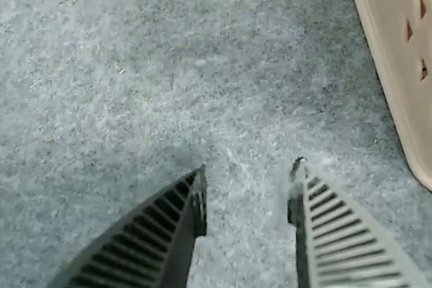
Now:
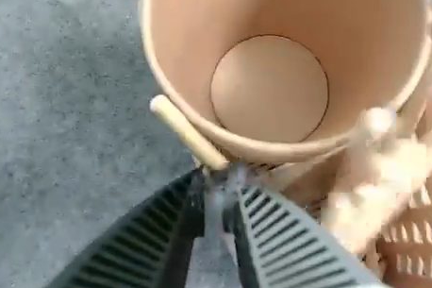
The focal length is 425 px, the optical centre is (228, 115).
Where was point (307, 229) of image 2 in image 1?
on the gripper
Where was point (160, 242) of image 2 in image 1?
on the gripper
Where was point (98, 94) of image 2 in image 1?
out of view
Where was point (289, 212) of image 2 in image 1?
on the gripper
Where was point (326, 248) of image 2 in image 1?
on the gripper
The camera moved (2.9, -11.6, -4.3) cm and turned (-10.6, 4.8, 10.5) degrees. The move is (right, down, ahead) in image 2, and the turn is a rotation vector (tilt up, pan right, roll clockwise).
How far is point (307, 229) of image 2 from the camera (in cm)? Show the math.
Same point in image 1: it moves with the camera, so can't triangulate
Depth by eye: about 9.8 cm
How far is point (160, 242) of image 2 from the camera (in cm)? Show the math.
Same point in image 1: it moves with the camera, so can't triangulate
Depth by eye: about 9.9 cm
